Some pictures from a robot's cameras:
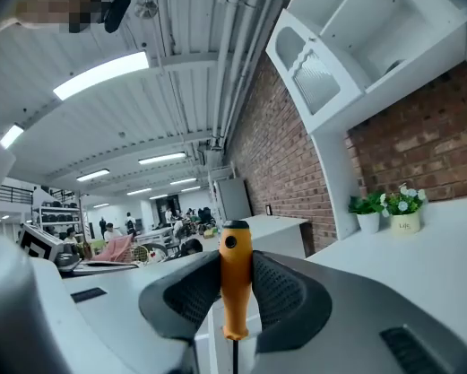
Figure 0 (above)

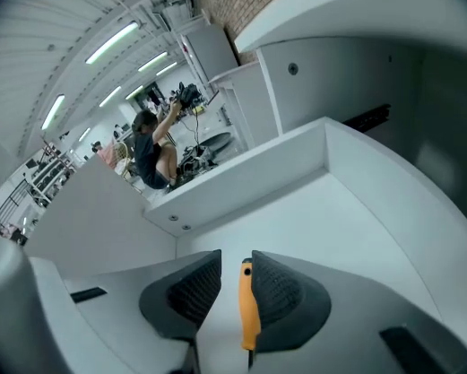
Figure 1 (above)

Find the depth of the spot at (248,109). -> 65.3cm.
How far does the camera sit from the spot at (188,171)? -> 140.5cm.
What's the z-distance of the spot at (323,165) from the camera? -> 18.7cm.
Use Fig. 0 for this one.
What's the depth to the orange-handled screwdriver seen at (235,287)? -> 9.6cm.
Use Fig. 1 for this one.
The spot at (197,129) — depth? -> 266.0cm.
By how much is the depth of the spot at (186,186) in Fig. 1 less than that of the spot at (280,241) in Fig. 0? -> 83.8cm.
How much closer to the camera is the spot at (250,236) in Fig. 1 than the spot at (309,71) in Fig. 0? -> 24.9cm.
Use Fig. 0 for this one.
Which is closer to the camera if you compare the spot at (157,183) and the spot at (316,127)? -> The spot at (316,127).
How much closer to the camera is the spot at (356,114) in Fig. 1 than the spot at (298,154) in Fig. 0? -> 89.3cm.
